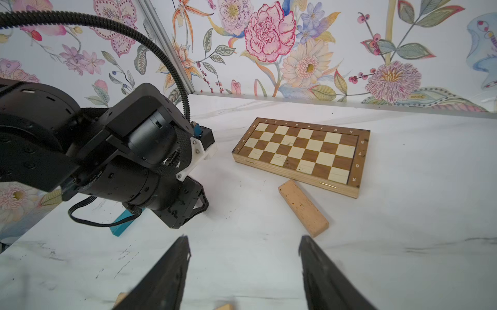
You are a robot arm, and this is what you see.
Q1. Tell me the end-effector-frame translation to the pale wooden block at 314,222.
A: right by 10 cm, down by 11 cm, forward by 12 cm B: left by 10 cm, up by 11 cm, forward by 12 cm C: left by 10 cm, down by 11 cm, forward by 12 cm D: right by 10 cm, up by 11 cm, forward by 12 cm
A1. A

